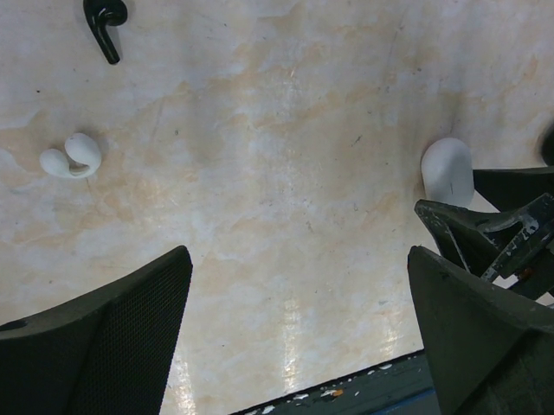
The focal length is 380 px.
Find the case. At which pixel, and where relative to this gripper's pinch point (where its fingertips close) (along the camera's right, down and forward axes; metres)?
(448, 170), offset (0.123, -0.048, 0.131)

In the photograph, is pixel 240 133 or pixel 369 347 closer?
pixel 240 133

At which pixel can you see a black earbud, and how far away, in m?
(106, 17), 0.177 m

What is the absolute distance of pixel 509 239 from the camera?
7.83 inches

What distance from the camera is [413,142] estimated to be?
278 millimetres

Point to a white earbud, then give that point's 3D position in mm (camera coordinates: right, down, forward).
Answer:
(69, 156), at (-110, -27, 205)

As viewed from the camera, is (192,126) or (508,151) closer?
(192,126)

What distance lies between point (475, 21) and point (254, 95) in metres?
0.171

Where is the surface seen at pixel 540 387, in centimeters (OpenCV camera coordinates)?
(4.8, 3.3, 6.5)

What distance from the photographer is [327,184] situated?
0.873 feet

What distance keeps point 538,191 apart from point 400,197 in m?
0.095

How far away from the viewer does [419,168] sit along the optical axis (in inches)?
11.39

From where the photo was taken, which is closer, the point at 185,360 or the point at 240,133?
the point at 240,133

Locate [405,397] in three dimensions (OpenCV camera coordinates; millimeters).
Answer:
(142, 209, 401)

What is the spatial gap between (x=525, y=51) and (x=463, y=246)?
0.169 meters

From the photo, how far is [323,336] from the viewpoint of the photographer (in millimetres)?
326

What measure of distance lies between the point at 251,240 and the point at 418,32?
0.181 m

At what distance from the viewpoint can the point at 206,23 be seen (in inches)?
7.94

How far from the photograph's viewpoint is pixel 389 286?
1.081 ft

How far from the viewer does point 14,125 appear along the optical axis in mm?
192
